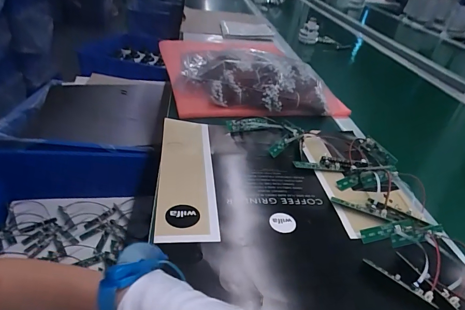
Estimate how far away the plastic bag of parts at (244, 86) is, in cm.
68.3
